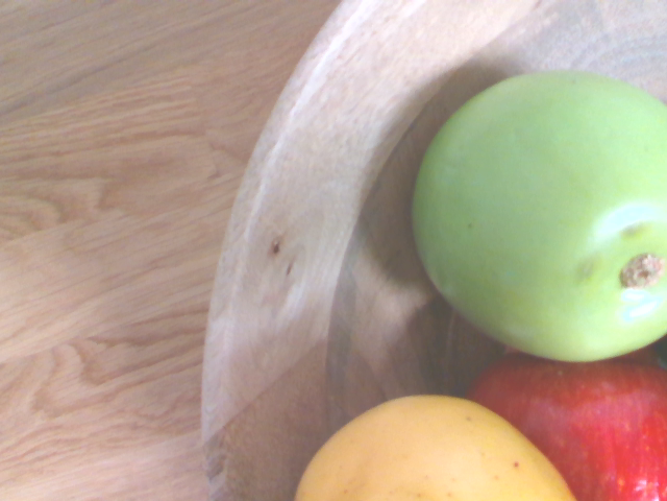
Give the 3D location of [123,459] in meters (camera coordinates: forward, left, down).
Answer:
(0.270, 0.089, 0.091)

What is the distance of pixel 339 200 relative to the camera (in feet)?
0.588

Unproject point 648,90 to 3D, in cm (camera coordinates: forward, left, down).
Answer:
(21.6, -10.6, -5.2)

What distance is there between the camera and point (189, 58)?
0.916 ft

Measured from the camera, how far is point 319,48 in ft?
0.511

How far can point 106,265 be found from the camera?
10.84 inches

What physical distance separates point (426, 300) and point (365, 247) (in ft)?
0.111

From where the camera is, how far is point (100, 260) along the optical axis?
275 millimetres

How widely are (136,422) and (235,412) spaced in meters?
0.131

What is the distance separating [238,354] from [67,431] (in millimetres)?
152

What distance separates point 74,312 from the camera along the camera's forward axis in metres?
0.275

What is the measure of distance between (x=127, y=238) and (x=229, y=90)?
7.8cm

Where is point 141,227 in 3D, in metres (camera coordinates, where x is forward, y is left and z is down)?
(0.276, 0.084, -0.008)

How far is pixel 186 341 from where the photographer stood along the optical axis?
0.891ft

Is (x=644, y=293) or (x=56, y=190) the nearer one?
(x=644, y=293)

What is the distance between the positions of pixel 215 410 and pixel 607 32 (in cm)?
16.5

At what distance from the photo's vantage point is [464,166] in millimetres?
162

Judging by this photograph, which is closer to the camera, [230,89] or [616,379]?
[616,379]

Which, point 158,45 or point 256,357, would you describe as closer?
point 256,357

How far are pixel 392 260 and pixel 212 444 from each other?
81mm

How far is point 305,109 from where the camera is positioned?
15.8 centimetres
